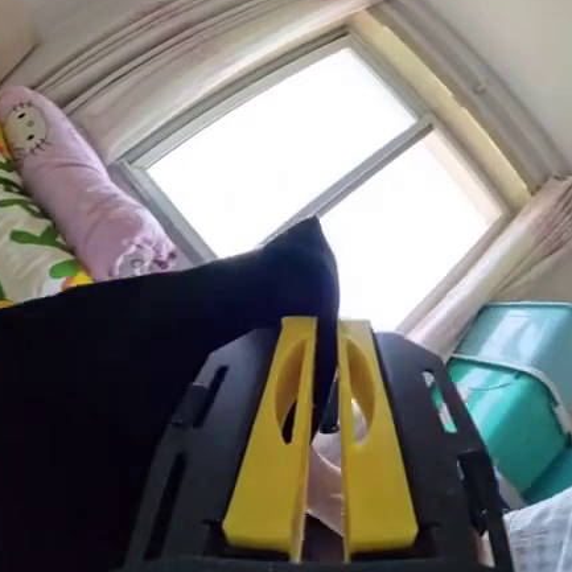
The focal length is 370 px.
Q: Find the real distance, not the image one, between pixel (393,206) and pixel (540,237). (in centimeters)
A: Around 77.8 cm, point to point.
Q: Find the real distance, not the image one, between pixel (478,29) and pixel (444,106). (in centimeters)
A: Around 51.0 cm, point to point.
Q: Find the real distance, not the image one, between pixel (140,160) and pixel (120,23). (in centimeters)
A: Around 68.9 cm, point to point.
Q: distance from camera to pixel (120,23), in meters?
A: Roughly 1.418 m.
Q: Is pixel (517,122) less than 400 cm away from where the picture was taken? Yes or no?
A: Yes
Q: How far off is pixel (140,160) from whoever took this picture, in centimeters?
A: The camera is 167.5 cm from pixel (140,160).
